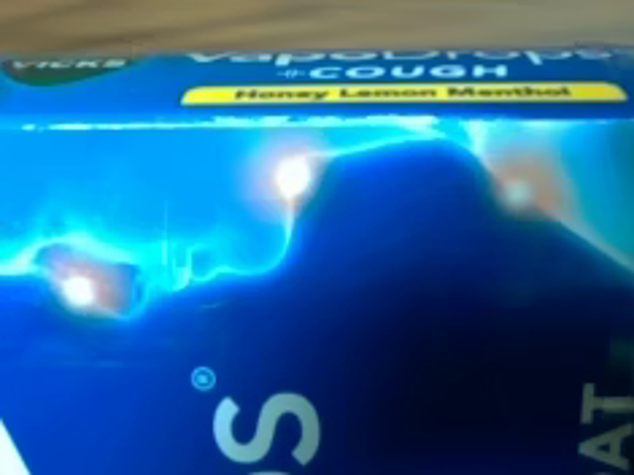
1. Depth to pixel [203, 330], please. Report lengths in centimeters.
Approximately 6.1 cm.
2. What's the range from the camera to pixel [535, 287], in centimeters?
Approximately 5.9 cm.
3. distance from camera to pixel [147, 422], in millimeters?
Approximately 63 mm.
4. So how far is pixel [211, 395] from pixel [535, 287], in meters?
Approximately 0.024 m.
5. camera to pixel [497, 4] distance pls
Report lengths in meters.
Approximately 0.367 m.
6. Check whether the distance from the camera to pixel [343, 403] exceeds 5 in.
No.
